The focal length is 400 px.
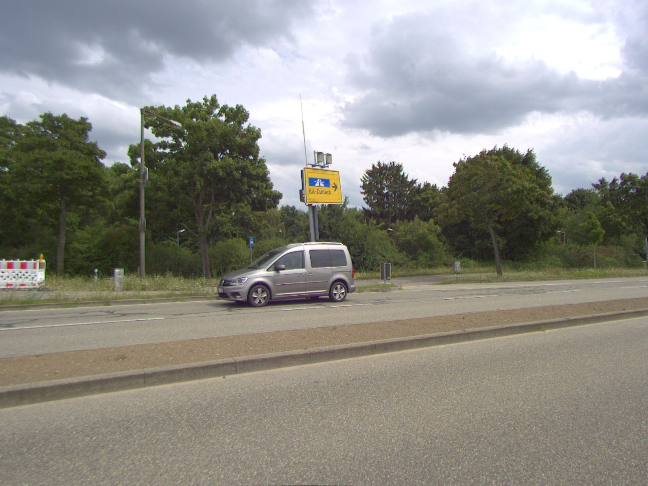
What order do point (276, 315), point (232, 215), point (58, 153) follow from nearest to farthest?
point (276, 315) → point (58, 153) → point (232, 215)

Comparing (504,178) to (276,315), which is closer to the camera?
(276,315)

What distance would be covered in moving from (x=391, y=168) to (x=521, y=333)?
6022 cm

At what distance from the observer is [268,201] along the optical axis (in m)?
27.9

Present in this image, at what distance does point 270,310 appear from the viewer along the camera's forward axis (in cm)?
953

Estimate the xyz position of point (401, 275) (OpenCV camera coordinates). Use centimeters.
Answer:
(572, 229, 2956)

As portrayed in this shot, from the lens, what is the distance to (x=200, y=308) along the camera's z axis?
33.8ft

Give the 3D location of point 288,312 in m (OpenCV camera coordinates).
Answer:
(-0.84, 1.60, 9.49)

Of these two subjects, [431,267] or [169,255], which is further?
[431,267]

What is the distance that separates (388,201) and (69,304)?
55720mm

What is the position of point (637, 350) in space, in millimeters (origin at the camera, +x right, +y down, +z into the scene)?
(4622, 1534, 6038)

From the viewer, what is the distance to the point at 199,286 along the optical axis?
1386 cm

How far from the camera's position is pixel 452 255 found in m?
37.9

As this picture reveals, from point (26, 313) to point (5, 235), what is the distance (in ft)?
106

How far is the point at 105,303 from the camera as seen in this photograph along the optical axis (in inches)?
446

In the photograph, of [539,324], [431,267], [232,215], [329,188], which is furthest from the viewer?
[232,215]

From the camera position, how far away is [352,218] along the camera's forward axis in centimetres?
3268

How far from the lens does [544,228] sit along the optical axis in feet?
140

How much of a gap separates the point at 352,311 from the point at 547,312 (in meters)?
4.13

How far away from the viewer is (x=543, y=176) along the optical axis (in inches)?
1572

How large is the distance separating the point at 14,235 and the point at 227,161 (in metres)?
29.2

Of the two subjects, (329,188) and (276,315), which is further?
(329,188)

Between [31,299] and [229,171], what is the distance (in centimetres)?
1480
